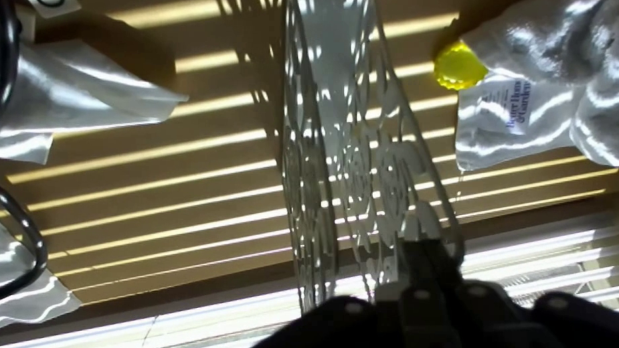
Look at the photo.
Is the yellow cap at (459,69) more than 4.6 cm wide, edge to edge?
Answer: no
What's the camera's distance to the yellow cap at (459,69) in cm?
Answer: 29.0
